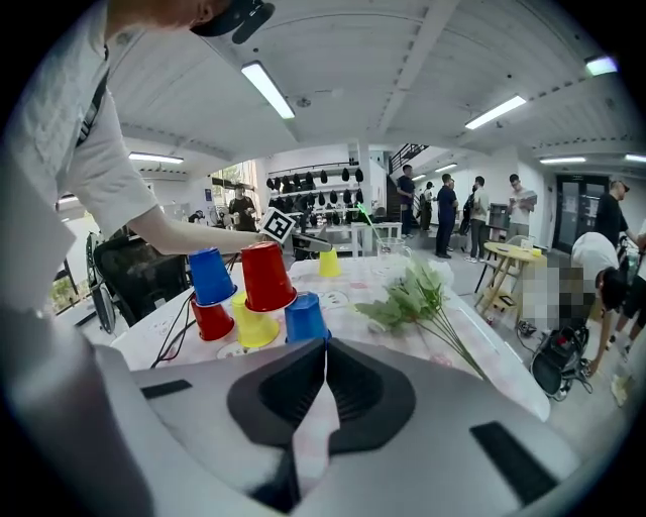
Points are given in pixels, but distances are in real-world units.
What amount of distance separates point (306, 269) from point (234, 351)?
0.357m

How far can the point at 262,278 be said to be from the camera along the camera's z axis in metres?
0.175

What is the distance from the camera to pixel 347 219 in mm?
2967

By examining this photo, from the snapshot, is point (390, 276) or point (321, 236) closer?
point (390, 276)

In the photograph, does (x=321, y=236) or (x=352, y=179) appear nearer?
(x=321, y=236)

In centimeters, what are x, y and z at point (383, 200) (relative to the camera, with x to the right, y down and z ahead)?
(203.5, -227.2, 505.9)

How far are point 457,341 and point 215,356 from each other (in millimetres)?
379

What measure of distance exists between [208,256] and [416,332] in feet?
1.126

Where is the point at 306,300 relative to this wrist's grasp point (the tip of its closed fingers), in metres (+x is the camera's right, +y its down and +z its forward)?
(-0.020, -0.004, 0.092)

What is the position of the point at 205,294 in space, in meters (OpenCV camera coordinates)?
(-0.181, 0.046, 0.191)

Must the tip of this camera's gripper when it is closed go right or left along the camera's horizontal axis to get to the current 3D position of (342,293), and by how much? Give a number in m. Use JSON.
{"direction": "right", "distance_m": 0.046}

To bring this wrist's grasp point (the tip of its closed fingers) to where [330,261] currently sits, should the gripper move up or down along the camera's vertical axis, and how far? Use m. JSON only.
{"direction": "up", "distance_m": 0.061}

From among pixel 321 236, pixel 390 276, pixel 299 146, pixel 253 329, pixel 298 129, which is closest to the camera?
pixel 253 329

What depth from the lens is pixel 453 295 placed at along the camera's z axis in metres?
0.288

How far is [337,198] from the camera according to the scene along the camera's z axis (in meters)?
2.956

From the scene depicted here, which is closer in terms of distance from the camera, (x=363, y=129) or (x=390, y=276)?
(x=390, y=276)

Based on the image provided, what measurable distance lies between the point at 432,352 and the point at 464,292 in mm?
2191

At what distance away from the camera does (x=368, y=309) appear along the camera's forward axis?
223 millimetres

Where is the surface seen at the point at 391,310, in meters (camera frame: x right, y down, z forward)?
(0.098, 0.071, 0.215)

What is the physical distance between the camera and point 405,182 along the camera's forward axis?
310.1 cm

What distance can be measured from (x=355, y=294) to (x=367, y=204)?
3196 mm

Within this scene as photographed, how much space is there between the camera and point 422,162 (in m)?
4.319

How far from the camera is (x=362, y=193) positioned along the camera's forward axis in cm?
307.4

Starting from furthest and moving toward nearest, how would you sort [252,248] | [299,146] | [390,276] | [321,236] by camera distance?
1. [299,146]
2. [321,236]
3. [390,276]
4. [252,248]

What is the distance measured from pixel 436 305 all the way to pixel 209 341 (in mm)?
402

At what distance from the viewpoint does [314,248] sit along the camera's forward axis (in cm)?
39.7

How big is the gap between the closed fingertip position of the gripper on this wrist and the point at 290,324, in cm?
9.8
